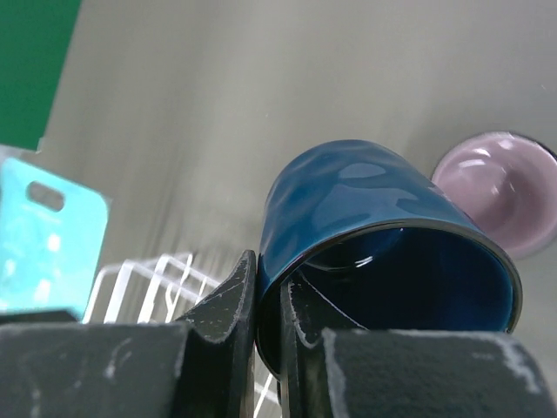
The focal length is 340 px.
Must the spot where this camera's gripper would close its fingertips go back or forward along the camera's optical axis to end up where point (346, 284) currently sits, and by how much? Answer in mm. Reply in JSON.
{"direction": "forward", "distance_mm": 33}

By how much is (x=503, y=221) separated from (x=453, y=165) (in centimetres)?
6.6

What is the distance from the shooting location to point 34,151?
20.40 inches

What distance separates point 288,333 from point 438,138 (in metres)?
0.315

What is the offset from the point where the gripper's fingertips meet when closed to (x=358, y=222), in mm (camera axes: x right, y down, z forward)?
(27, -17, -49)

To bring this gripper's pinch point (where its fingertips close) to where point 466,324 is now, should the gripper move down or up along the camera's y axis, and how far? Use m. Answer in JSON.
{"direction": "down", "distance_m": 0.025}

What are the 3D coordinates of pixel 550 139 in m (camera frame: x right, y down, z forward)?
(0.238, -0.063, 0.295)

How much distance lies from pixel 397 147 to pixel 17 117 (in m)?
0.513

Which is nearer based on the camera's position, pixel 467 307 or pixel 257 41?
pixel 467 307

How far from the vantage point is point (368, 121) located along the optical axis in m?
0.348

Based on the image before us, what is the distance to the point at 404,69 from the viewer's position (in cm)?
33.6

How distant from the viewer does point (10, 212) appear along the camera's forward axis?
1.757 feet

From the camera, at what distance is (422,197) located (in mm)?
110

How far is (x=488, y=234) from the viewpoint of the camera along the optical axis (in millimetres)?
310

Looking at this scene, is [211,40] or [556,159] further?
[211,40]

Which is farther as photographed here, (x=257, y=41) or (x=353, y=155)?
(x=257, y=41)

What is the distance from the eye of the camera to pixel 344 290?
178mm

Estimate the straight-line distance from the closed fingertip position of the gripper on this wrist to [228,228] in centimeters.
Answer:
26.0

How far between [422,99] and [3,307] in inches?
26.41

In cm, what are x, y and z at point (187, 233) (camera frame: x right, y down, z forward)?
(-11.3, 2.7, 42.3)

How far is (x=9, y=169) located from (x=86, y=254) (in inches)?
8.31

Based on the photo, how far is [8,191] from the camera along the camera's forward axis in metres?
0.536

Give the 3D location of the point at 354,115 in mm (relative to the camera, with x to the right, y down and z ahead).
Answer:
(79, -100, 353)

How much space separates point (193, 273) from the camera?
42.0 centimetres

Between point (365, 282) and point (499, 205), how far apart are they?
0.205 metres

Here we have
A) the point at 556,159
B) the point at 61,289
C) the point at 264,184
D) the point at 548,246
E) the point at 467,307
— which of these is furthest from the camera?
the point at 61,289

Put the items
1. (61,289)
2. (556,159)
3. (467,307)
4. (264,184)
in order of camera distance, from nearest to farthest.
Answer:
(467,307)
(556,159)
(264,184)
(61,289)
